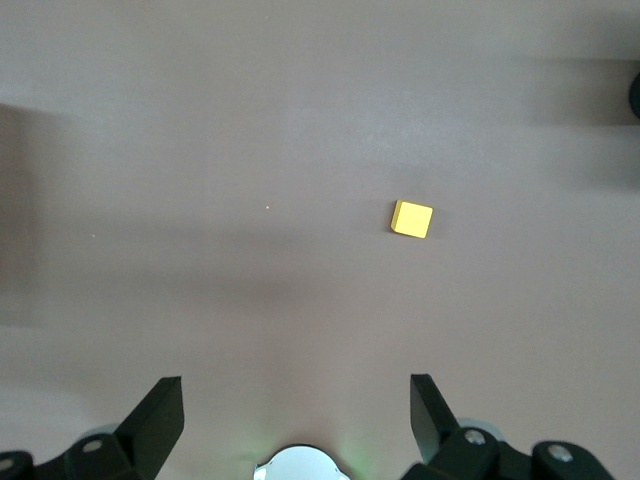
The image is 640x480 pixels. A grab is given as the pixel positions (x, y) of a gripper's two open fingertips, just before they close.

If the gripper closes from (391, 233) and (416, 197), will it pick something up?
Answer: Yes

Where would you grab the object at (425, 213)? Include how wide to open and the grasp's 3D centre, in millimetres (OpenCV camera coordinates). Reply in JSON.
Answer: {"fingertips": [[387, 212], [430, 222]], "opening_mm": 73, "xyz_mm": [144, -40, 642]}

